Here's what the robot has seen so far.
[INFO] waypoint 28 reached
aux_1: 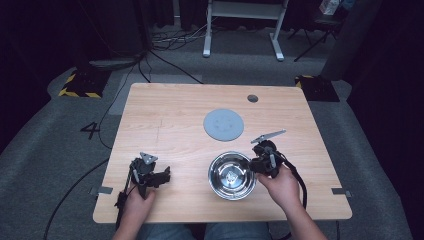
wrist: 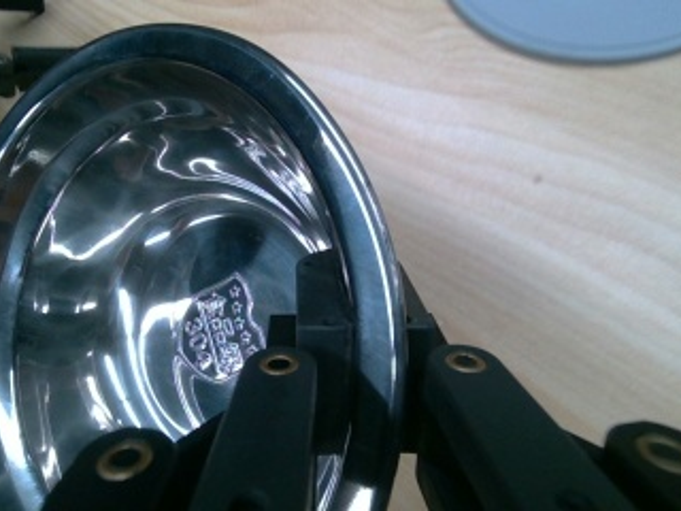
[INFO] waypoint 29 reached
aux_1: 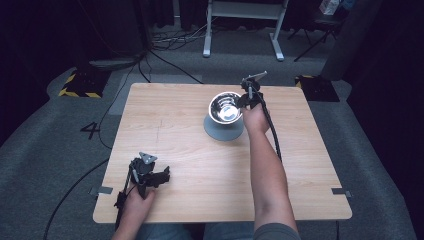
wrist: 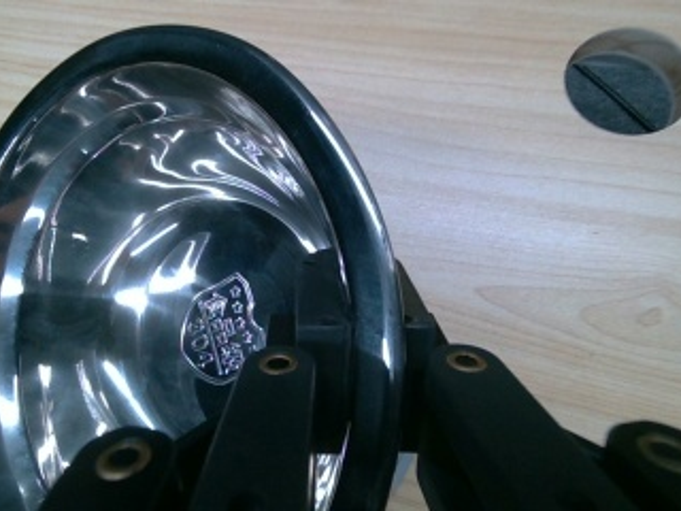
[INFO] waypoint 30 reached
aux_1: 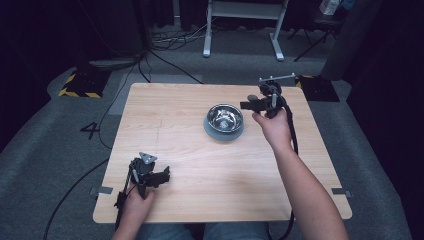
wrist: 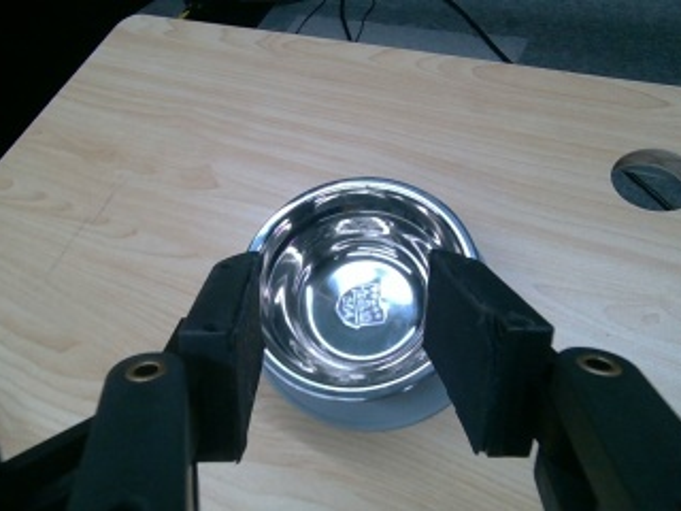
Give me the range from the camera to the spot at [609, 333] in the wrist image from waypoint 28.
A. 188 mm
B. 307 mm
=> A
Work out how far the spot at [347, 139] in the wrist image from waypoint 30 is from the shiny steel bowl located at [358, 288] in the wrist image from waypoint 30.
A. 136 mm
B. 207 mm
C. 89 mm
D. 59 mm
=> A
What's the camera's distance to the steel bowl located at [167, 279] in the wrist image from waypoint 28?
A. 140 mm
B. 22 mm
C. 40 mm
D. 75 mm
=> A
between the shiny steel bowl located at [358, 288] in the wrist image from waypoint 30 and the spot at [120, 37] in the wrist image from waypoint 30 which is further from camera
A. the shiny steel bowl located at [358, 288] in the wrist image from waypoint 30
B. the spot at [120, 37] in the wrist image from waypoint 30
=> B
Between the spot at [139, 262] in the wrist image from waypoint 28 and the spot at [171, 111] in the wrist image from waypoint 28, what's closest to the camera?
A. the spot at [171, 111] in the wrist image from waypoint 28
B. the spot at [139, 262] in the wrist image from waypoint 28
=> A
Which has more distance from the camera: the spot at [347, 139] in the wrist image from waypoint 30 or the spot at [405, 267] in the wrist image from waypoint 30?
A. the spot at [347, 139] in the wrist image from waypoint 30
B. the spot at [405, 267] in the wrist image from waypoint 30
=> A
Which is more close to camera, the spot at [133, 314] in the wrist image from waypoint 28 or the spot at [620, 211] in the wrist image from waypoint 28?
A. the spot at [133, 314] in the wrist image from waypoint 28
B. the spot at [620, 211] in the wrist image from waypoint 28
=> A
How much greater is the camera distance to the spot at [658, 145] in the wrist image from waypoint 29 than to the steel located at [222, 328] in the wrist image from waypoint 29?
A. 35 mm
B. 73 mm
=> B
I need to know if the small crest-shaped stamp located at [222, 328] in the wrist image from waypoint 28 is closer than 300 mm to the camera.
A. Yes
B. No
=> A
